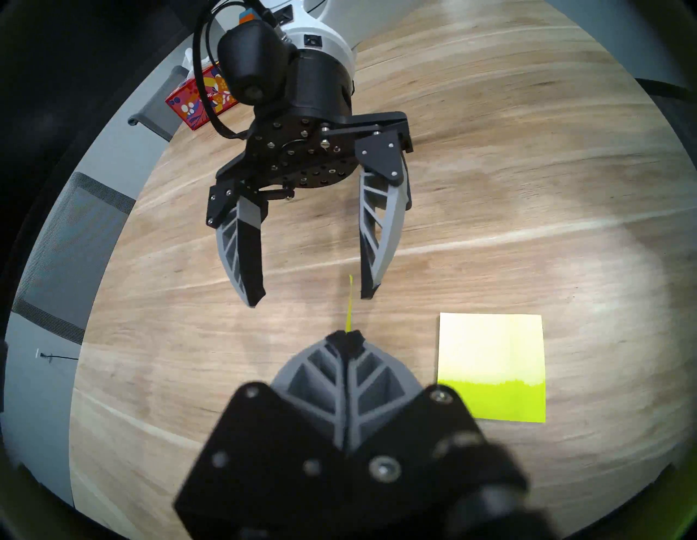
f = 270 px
how far away is the spot at x=174, y=158 from the camera in this shot
A. 13.4 inches
B. 27.1 inches
B
Camera-wise, the spot at x=366, y=311 or the spot at x=94, y=159, which is closer?
A. the spot at x=366, y=311
B. the spot at x=94, y=159
A
depth check: the spot at x=170, y=480 beyond the spot at x=410, y=490?
A. No
B. Yes
B
Give the depth of the spot at x=355, y=144 relative to the camera.
A. 1.3 inches
B. 3.6 inches
C. 5.9 inches
D. 2.2 inches
C
